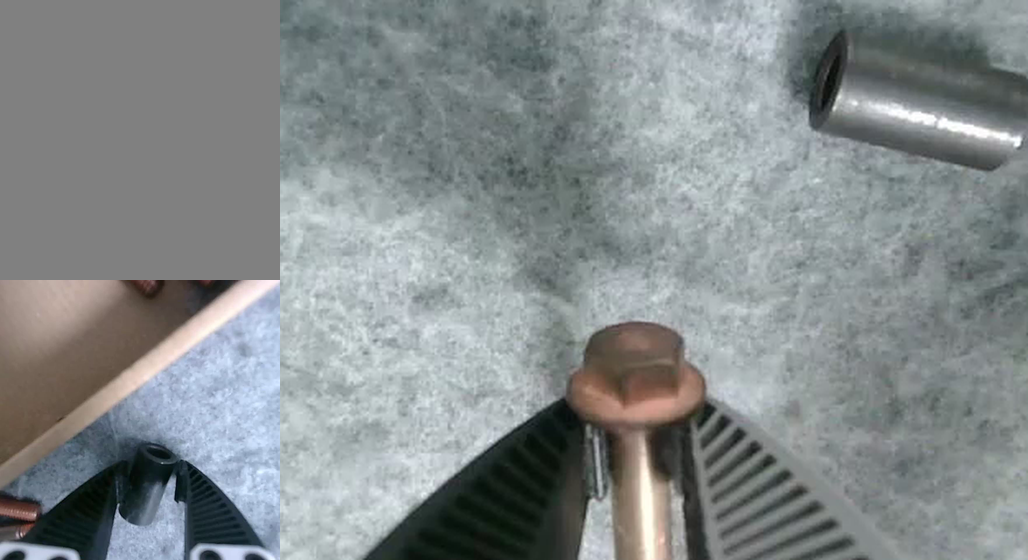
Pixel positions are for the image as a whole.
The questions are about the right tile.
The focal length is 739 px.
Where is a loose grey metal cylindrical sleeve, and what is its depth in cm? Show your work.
Pixel: (920, 99)
Edge pixels: (815, 74), (1025, 131)
Span in the image = √((1025 - 815)² + (131 - 74)²) = 218 px
Actual span ≈ 3.7 cm
Depth = focal length × actual span / span in the image = 739 × 3.7 / 218 = 12.5 cm
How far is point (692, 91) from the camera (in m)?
0.138
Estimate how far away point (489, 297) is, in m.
0.149
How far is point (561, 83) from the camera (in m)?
0.136
